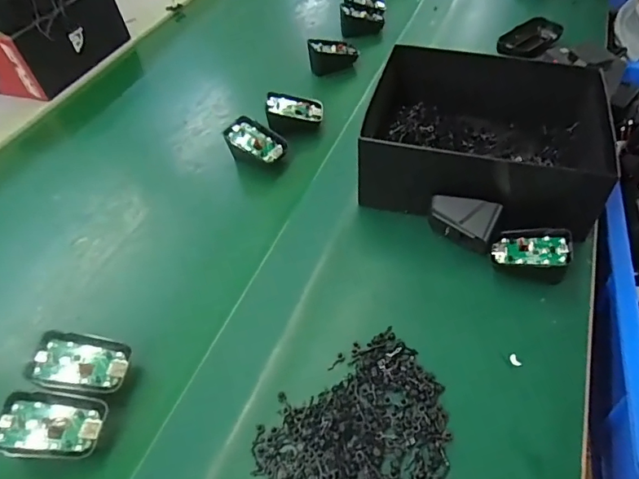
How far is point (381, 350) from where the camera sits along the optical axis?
398 mm

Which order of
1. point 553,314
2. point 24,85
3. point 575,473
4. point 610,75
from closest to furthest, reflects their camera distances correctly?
point 575,473 < point 553,314 < point 610,75 < point 24,85

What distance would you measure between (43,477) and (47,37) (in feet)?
1.70

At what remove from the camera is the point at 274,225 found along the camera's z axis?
50.9 centimetres

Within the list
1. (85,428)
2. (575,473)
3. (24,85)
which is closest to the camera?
(575,473)

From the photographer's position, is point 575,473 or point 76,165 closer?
point 575,473

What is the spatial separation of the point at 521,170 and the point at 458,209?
66 millimetres

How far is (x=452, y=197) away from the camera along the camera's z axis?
1.501 feet

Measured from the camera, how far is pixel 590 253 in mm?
451

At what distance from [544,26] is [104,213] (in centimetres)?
63.0

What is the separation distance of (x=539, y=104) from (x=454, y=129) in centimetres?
10.2

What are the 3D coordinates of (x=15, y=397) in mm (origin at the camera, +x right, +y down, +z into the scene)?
(-217, 114, 370)

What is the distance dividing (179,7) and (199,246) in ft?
1.66

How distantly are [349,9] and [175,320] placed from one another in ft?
1.71

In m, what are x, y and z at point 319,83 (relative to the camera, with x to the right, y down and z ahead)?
(0.001, -0.215, 0.675)

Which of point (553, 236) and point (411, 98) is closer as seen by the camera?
point (553, 236)

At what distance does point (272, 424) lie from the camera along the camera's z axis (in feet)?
1.20

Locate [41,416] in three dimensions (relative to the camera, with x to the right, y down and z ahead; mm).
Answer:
(-197, 127, 367)

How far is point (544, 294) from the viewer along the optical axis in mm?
422

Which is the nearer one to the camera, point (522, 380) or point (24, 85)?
point (522, 380)

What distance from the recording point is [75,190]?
0.57 metres

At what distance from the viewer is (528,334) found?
40.0 cm

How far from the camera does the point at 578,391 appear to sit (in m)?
0.37
